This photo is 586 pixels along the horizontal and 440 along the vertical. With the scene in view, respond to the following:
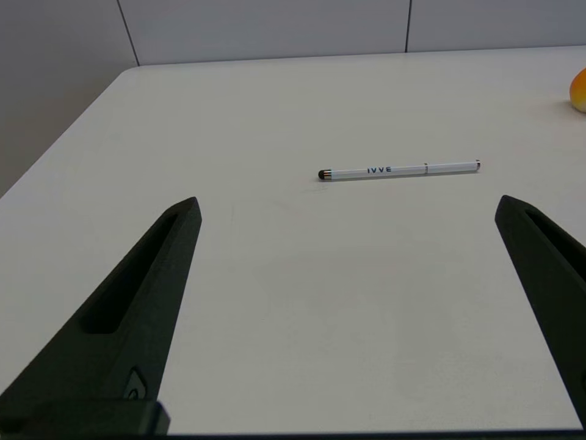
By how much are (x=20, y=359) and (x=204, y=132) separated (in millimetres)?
271

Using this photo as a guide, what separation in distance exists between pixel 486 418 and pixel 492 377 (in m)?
0.023

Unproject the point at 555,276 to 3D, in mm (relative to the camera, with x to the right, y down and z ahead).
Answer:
(62, 13, 87)

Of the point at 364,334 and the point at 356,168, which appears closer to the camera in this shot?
the point at 364,334

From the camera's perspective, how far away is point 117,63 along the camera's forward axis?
0.612 m

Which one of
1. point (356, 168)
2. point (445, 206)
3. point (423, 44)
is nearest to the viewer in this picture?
point (445, 206)

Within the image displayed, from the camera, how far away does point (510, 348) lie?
0.205 metres

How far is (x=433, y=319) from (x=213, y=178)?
22.8 centimetres

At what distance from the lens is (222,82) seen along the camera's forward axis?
0.543 meters

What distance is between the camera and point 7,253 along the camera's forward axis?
308 mm

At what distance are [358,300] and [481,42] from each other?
522mm

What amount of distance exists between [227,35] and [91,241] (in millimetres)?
401

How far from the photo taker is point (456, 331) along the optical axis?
217 mm

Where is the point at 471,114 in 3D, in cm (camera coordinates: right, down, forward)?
(19.7, -11.6, 42.0)

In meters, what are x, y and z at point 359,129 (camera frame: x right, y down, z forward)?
(0.071, -0.095, 0.412)

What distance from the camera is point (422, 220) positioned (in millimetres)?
293

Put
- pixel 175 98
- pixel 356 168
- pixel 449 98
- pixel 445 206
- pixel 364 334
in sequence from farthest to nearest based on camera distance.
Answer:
pixel 175 98
pixel 449 98
pixel 356 168
pixel 445 206
pixel 364 334

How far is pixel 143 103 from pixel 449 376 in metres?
0.465

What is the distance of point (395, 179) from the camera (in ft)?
1.108

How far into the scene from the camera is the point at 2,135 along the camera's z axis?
27.24 inches

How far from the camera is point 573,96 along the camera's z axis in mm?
403

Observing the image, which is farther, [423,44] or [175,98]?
[423,44]

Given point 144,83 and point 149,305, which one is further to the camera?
point 144,83
